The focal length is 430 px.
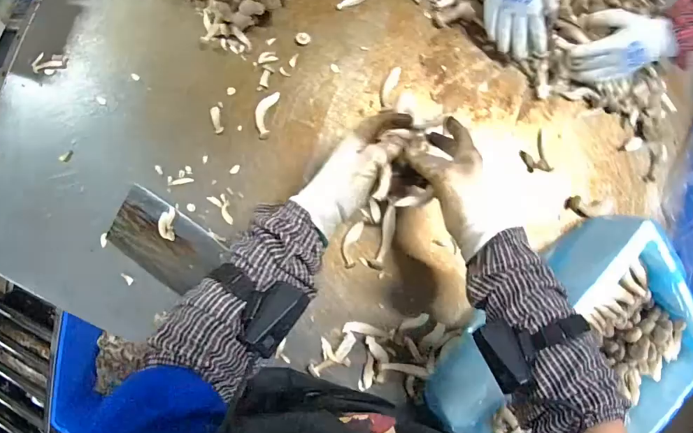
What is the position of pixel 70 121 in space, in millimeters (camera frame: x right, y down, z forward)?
(-454, -174, 596)

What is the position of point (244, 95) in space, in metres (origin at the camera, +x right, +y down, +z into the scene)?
(-0.149, -0.183, 0.608)

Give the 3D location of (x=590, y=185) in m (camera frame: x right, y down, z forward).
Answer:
(0.407, -0.062, 0.631)

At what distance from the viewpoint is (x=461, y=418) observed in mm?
489

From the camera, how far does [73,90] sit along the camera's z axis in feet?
1.961

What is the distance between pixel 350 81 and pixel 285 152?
0.146 metres

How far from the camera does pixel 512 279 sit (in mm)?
400

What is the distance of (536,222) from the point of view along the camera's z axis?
0.629 meters

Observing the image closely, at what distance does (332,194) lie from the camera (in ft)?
1.492

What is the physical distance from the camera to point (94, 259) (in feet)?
1.965

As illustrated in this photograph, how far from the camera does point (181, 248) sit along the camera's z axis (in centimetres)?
59.7

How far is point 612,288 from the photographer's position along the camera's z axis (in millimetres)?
512

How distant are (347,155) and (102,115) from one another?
0.425 metres

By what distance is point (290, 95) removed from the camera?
2.014 ft
